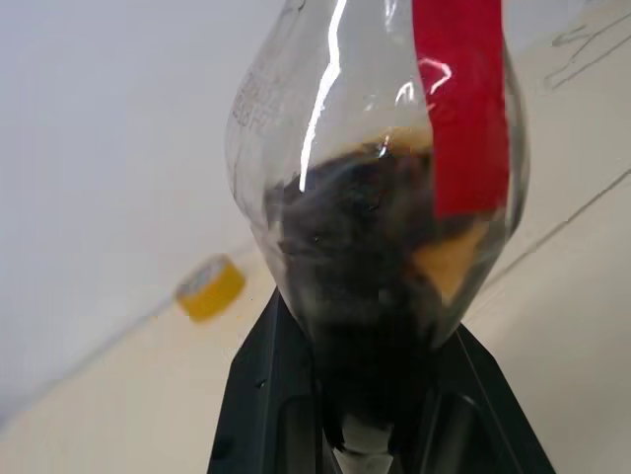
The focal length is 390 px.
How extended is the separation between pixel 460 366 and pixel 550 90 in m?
0.507

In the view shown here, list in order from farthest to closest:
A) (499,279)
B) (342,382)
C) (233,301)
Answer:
(233,301) > (499,279) > (342,382)

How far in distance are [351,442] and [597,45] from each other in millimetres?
610

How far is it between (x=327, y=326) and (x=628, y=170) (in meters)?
0.332

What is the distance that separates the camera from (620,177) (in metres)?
0.286

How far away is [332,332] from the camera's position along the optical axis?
6.1cm

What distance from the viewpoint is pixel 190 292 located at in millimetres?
474

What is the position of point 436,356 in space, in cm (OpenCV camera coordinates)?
(2.1, 2.0, 6.8)

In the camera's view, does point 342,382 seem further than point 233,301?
No

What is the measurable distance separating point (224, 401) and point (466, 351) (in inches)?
1.71

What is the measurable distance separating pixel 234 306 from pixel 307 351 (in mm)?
406

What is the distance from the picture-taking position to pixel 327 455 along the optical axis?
69 mm

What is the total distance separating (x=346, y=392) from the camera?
0.212 feet

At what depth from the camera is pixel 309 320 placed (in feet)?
0.207

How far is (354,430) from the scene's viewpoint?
69 mm

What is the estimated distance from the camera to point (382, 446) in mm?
70

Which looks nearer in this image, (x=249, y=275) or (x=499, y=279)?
(x=499, y=279)

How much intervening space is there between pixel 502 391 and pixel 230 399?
4.4cm

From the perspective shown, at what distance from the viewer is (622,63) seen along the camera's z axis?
422mm

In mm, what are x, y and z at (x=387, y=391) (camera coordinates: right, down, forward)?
(12, 25, 64)

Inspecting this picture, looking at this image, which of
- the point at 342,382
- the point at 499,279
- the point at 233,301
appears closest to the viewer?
the point at 342,382

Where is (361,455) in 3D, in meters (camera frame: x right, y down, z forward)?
(0.009, 0.040, 0.073)
